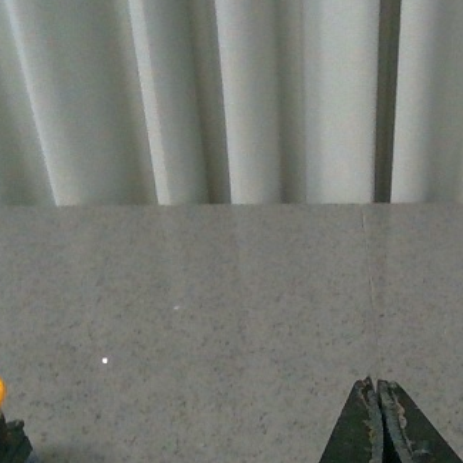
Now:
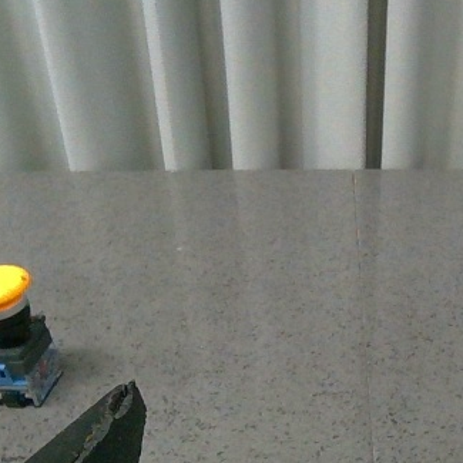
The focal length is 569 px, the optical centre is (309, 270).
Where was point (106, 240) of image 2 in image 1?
[94, 295]
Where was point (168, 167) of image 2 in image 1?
[162, 200]
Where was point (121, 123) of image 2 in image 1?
[110, 151]
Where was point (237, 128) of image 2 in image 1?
[236, 158]
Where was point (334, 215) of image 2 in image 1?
[344, 263]
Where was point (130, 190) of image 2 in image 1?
[120, 229]
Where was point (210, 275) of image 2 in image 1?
[210, 344]
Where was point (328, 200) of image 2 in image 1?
[337, 242]
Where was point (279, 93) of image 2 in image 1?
[282, 120]
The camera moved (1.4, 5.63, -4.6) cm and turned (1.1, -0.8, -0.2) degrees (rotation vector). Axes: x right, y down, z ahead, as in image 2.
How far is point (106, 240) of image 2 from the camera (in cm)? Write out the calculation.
In image 1: (94, 295)
Lens distortion: small
Without the rotation = (94, 295) rotated by (-1.1, 0.8, 0.2) degrees = (103, 305)
Parallax in y = 305 - 240 = 65 px
Pixels from centre = 305 - 270 = 35 px
Depth = (focal length * move down - pixels from centre * move ahead) / parallax = (569 * 5.63 - 35 * (-4.6)) / 65 = (3203.47 - (-161)) / 65 = 3364.47 / 65 = 51.8 cm
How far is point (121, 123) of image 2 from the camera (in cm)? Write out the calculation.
In image 1: (110, 151)
Lens distortion: small
Without the rotation = (110, 151) rotated by (-1.1, 0.8, 0.2) degrees = (120, 162)
Parallax in y = 162 - 123 = 39 px
Pixels from centre = 162 - 270 = -108 px
Depth = (focal length * move down - pixels from centre * move ahead) / parallax = (569 * 5.63 - (-108) * (-4.6)) / 39 = (3203.47 - 496.8) / 39 = 2706.67 / 39 = 69.4 cm
